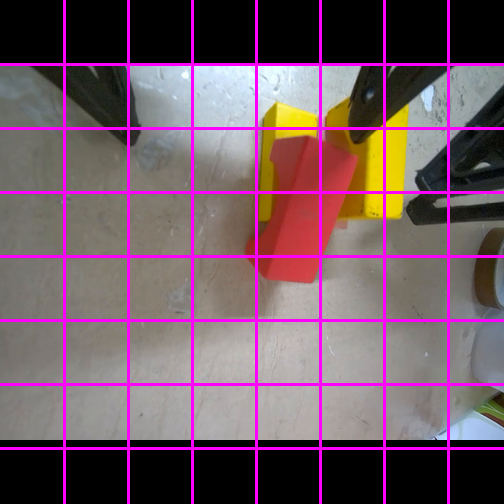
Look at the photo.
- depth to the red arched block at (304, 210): 96 millimeters
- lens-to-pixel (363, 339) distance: 180 millimeters
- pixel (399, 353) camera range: 204 millimeters
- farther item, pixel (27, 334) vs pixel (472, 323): pixel (472, 323)
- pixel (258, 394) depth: 139 millimeters
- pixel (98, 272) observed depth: 95 millimeters
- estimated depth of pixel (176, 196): 107 millimeters
